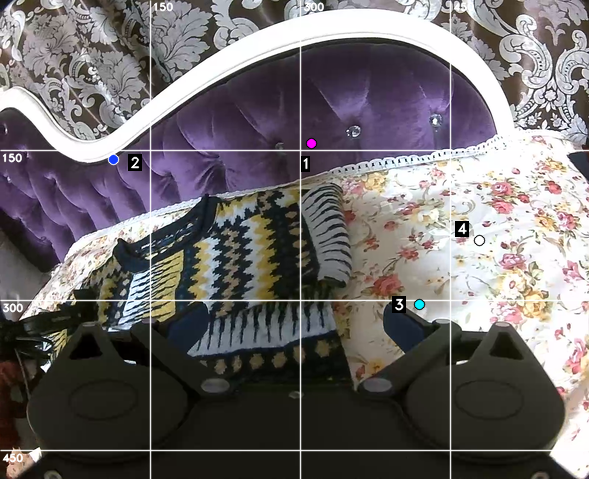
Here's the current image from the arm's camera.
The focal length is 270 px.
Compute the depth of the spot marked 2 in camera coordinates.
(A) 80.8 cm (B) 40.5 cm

B

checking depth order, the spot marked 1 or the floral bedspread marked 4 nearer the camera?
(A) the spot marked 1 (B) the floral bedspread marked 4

B

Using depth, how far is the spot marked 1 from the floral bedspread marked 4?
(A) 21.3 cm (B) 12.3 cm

A

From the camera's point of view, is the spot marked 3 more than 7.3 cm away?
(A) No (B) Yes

B

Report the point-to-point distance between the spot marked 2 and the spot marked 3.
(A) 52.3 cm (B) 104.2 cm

A

